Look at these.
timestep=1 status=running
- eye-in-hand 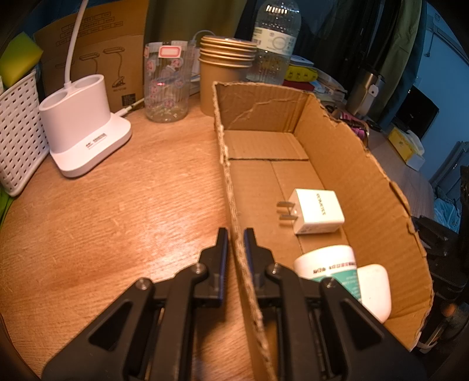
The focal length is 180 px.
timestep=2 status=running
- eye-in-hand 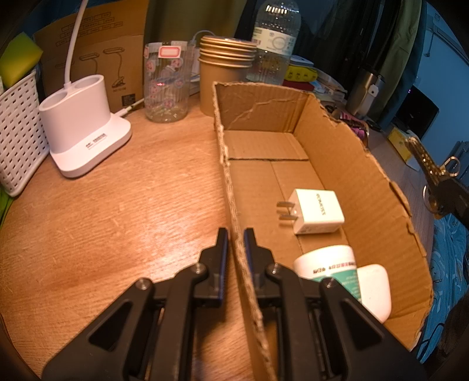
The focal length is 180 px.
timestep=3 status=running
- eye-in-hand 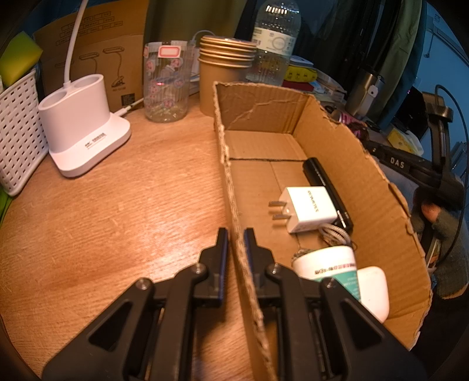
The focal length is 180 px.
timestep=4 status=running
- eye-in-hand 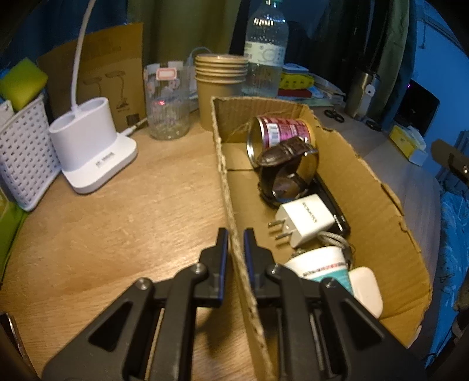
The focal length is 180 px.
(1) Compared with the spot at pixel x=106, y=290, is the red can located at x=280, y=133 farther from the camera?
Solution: Yes.
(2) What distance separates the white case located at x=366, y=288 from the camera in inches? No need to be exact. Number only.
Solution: 3
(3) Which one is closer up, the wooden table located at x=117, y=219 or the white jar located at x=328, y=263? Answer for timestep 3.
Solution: white jar
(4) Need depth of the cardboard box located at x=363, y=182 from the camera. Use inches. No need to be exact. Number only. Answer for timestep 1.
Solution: 5
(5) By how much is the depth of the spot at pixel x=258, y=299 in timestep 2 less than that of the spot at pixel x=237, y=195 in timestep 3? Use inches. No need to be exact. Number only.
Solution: 4
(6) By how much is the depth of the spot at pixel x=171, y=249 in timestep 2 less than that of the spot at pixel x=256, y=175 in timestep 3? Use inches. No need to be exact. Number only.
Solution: 2
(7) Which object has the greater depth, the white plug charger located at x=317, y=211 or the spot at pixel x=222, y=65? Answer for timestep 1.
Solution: spot at pixel x=222, y=65
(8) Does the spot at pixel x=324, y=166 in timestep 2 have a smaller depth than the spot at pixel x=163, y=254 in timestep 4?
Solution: No.
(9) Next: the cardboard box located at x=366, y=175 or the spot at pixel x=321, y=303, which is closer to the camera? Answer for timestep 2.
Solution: spot at pixel x=321, y=303
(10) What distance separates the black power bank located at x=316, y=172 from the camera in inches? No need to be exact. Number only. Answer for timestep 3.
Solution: 7
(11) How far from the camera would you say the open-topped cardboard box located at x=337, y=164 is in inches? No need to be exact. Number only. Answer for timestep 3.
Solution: 6
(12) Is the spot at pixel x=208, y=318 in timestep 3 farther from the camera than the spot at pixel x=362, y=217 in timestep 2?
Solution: No.
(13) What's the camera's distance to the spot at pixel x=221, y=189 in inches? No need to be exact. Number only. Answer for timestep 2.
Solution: 6
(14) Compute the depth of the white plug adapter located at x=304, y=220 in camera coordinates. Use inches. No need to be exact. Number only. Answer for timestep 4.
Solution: 5
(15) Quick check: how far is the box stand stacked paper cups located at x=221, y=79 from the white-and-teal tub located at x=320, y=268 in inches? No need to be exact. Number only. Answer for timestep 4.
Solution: 9
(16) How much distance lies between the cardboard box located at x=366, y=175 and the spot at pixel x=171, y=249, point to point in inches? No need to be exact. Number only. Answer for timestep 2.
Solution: 7
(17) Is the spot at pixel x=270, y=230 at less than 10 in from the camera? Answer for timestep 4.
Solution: Yes.
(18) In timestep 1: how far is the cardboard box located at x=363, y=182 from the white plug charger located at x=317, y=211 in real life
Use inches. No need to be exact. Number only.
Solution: 2
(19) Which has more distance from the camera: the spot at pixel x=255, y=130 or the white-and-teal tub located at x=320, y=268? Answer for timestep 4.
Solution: spot at pixel x=255, y=130
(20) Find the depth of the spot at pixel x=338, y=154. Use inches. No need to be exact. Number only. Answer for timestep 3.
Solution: 6
